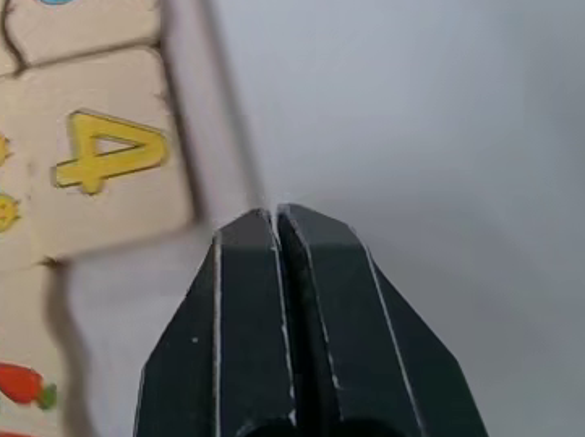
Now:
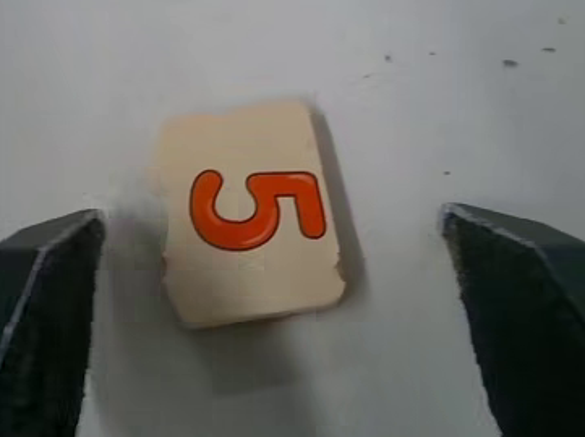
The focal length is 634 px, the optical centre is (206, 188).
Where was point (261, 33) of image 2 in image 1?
out of view
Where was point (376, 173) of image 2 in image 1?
out of view
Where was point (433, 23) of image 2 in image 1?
out of view
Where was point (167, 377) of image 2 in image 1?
out of view
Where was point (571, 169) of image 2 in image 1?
out of view
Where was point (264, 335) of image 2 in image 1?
out of view
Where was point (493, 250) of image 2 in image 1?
on the gripper
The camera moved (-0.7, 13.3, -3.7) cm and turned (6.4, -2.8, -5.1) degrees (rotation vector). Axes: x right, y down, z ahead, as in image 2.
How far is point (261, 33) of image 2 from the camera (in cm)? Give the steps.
In image 1: out of view, so can't triangulate
Depth ≈ 11.8 cm
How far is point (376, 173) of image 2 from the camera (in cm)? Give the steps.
In image 1: out of view, so can't triangulate
Depth ≈ 10.6 cm
